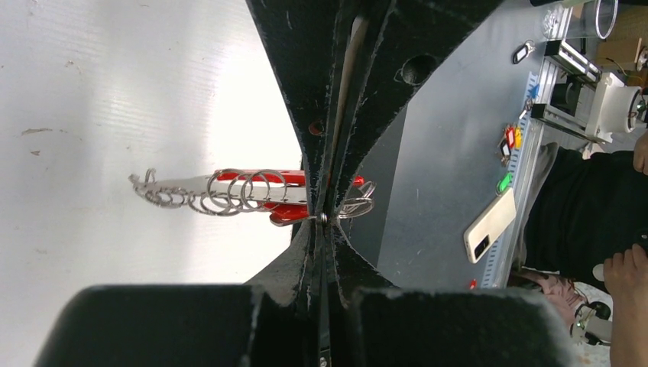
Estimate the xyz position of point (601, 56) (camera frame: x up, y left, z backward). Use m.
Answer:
(1.079, -2.266, -2.715)

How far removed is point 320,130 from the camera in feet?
0.31

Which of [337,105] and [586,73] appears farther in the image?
[586,73]

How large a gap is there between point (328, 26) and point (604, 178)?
1063 millimetres

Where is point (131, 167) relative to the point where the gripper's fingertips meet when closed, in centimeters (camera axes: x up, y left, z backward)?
(3.5, 16.9, -13.6)

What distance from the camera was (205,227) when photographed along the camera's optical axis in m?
0.33

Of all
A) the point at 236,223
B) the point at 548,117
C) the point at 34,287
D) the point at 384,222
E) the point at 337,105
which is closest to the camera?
the point at 337,105

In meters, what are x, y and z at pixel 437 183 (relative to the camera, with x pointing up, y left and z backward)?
(0.004, -0.178, -0.542)

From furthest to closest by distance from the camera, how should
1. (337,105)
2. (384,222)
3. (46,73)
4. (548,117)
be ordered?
(548,117) → (384,222) → (46,73) → (337,105)

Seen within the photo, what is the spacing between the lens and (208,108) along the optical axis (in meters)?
0.31

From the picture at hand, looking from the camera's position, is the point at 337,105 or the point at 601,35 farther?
the point at 601,35

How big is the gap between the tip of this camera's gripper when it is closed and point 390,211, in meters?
0.35

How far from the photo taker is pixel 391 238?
1.652 feet

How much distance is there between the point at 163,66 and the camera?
0.934ft

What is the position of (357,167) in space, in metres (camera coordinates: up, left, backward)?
(0.006, -0.010, -0.111)

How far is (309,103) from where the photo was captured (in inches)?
3.43

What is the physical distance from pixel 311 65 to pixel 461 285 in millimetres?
673

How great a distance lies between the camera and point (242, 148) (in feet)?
1.11

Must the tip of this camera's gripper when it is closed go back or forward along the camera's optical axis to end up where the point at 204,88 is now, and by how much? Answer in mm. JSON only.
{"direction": "forward", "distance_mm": 158}

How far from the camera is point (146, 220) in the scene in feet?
0.99

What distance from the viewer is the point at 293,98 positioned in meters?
0.09

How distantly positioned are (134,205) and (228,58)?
16.0cm

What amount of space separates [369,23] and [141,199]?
291 millimetres

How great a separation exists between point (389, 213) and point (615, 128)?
0.73m

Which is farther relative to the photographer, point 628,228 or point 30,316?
point 628,228

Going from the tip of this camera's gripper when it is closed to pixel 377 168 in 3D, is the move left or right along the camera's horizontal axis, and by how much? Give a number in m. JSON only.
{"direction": "right", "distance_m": 0.069}

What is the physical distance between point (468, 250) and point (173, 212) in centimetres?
53.0
